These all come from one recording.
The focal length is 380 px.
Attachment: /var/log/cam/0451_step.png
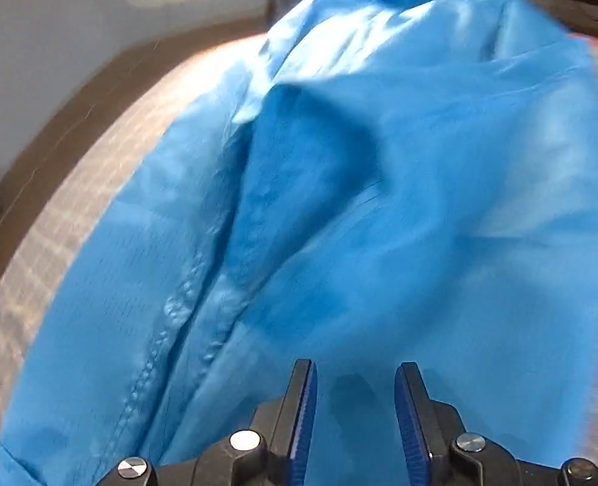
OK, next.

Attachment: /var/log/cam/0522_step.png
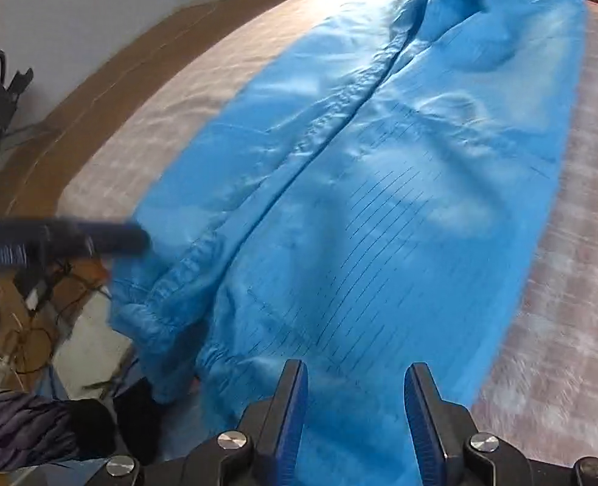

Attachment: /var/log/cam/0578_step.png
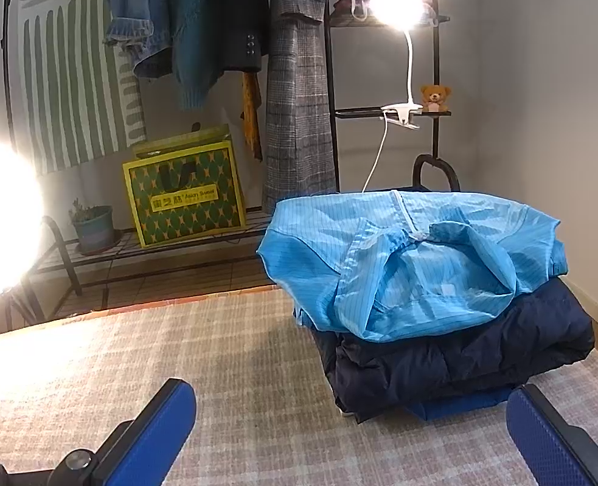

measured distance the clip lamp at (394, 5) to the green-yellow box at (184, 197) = 78.5 cm
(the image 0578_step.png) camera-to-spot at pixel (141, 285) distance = 134.9 cm
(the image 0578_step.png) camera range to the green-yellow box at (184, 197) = 108.2 cm
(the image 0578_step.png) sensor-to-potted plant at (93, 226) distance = 113.8 cm
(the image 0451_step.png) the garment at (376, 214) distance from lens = 15.3 cm
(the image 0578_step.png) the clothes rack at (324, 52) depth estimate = 99.5 cm
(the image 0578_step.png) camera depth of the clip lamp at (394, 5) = 80.0 cm
